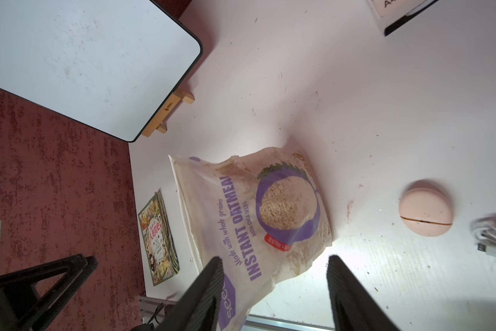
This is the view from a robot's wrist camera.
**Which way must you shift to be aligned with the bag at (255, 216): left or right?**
Easy: left.

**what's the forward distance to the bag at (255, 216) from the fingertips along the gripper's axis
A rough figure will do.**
Around 9 cm to go.

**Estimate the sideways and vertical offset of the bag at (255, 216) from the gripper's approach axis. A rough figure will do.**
Move the gripper 2 cm to the left and 6 cm down.

